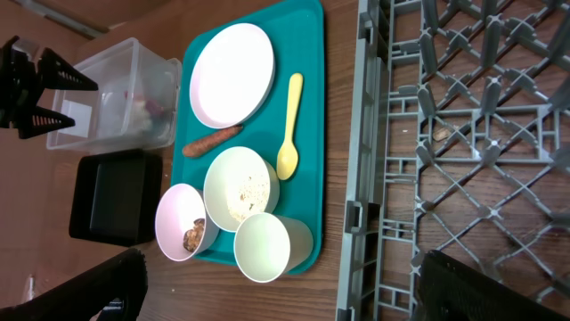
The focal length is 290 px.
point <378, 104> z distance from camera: 0.312 m.
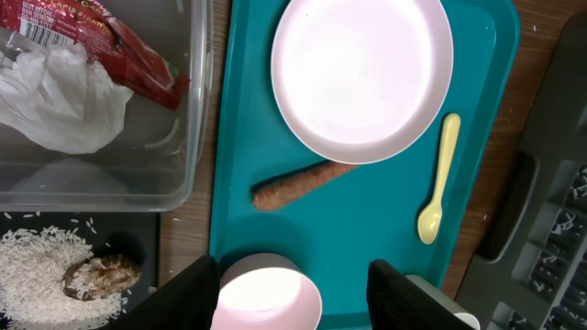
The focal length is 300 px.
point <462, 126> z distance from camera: 0.349 m.
